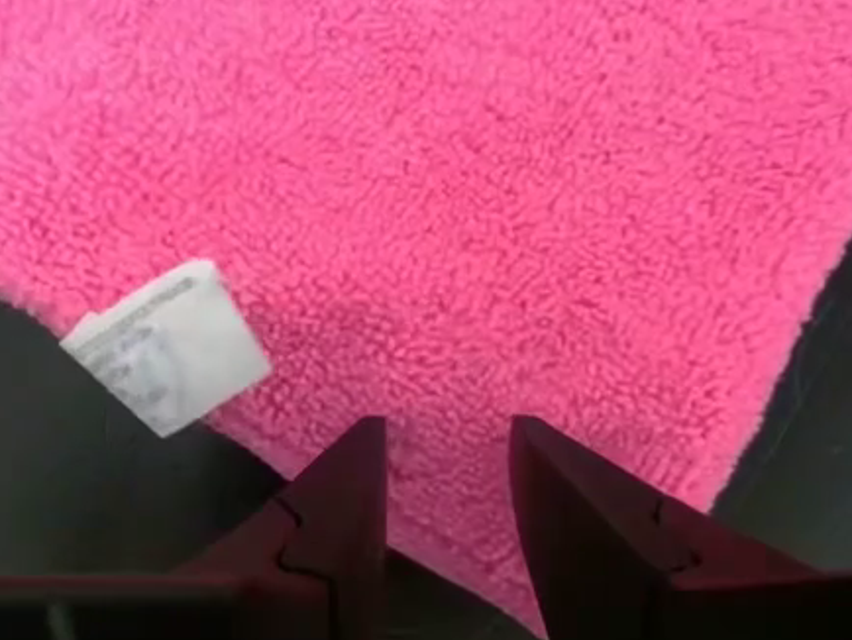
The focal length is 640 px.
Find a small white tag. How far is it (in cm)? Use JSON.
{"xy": [146, 334], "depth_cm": 11.2}
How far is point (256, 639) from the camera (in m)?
0.038
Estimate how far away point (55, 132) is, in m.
0.116
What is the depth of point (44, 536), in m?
0.115
